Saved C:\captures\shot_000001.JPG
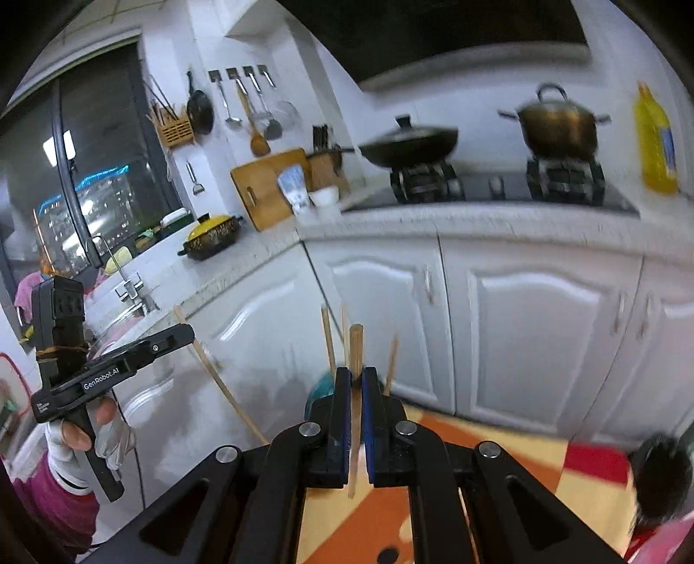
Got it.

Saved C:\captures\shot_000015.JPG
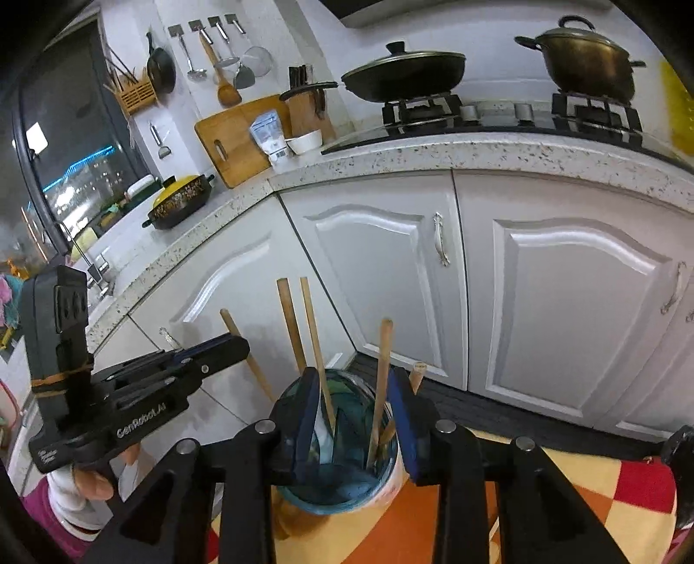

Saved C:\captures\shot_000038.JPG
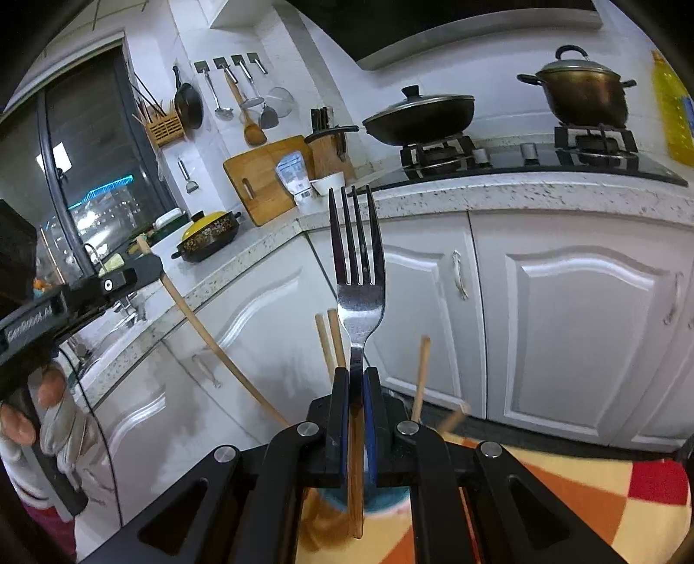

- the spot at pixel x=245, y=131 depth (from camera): 31.3 in
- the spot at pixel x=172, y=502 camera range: 1.7 in
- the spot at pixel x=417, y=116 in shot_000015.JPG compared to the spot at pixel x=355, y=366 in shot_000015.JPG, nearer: The spot at pixel x=417, y=116 in shot_000015.JPG
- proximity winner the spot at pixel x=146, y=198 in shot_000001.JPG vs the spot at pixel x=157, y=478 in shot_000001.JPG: The spot at pixel x=157, y=478 in shot_000001.JPG
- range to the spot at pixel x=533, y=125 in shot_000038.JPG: 21.9 in
